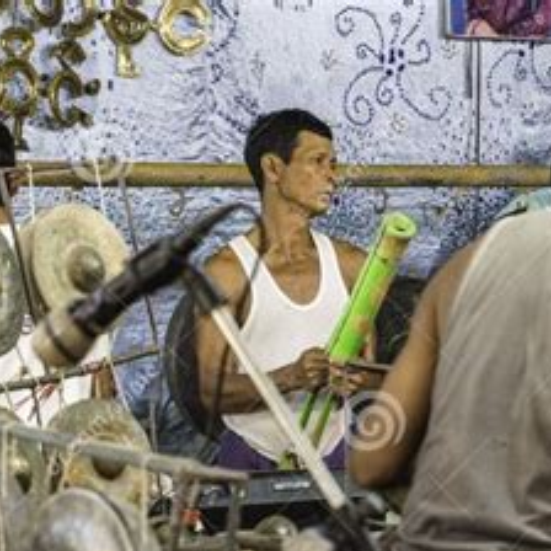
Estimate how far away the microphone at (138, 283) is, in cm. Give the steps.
Edges: (38, 357), (238, 202)
True span parallel to the image plane: about 29.6 cm
Span in the image = sqrt((238 - 38)^2 + (357 - 202)^2) = 253 px
Focal length: about 1690 px
Distance from the camera = focal length * true span / span in the image = 1690 * 29.6 / 253 = 197.7 cm
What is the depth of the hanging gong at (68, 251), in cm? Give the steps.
Edges: (29, 282), (125, 241)
True span parallel to the image plane: about 22.0 cm
Span in the image = sqrt((125 - 29)^2 + (282 - 241)^2) = 104 px
Distance from the camera = focal length * true span / span in the image = 1690 * 22.0 / 104 = 357.5 cm
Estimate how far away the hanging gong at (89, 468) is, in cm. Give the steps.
Edges: (108, 399), (109, 494)
True span parallel to the image plane: about 19.4 cm
Span in the image = sqrt((109 - 108)^2 + (494 - 399)^2) = 95 px
Distance from the camera = focal length * true span / span in the image = 1690 * 19.4 / 95 = 345.1 cm
